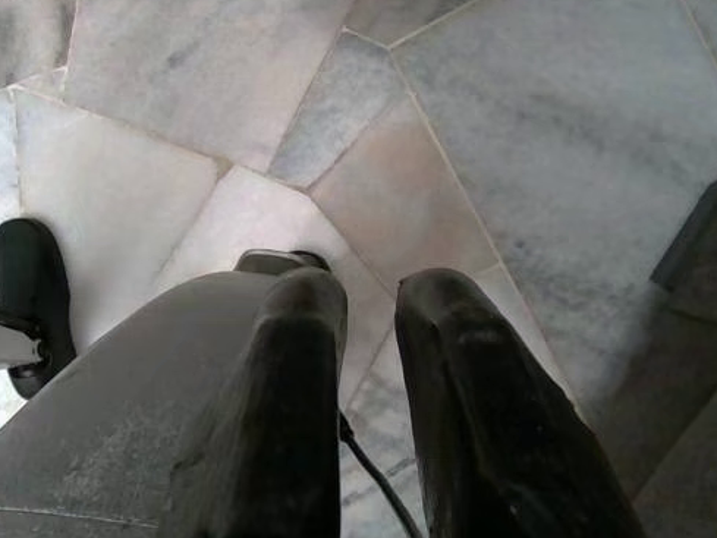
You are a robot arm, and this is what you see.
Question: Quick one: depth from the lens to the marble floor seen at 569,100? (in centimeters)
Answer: 62.5

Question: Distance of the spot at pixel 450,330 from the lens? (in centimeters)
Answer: 7.4

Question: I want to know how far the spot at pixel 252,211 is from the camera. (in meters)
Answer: 0.627

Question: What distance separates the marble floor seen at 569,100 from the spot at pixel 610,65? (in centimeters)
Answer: 5.6

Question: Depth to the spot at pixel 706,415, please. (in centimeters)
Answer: 40.3

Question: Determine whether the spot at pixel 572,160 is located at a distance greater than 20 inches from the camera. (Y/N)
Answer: Y

